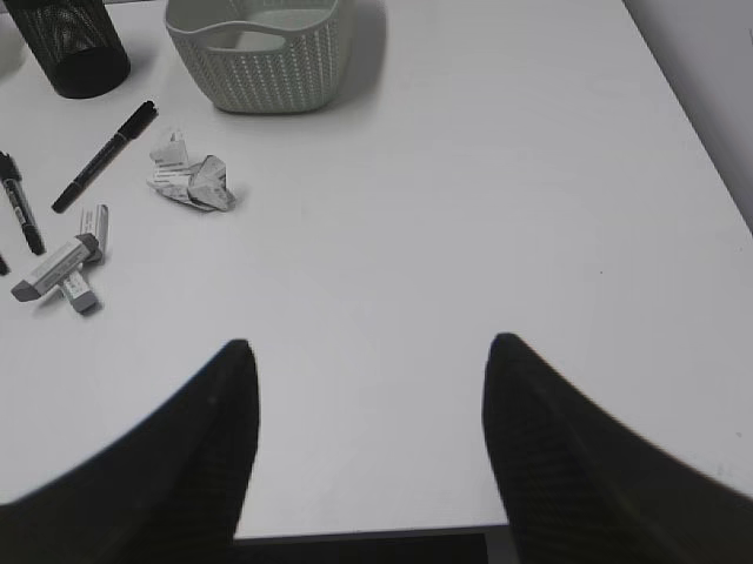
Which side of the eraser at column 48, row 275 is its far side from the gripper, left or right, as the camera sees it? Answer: Left
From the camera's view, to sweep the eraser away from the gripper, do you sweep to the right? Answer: No
